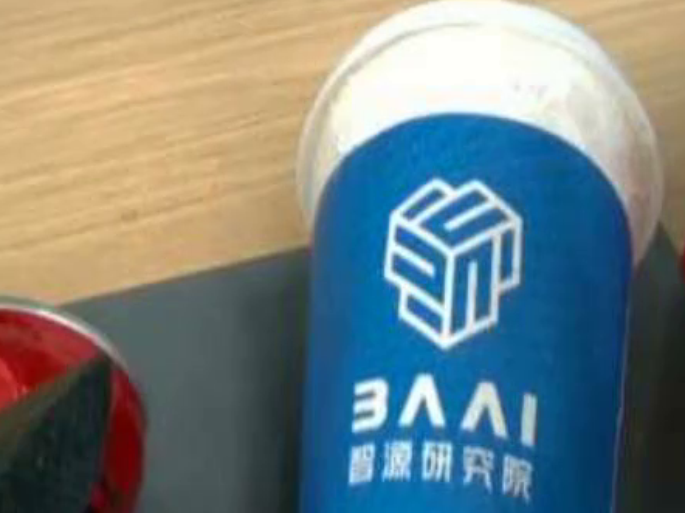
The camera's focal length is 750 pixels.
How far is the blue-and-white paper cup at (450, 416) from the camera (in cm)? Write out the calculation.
True span ≈ 6.3 cm
Edges: (305, 399), (616, 437)
Apparent span = √((616 - 305)² + (437 - 399)²) = 313 px
Distance = focal length · true span / apparent span = 750 · 6.3 / 313 = 15.1 cm
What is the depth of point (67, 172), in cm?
27.7
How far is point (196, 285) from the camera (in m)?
0.245
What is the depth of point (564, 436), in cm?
14.0
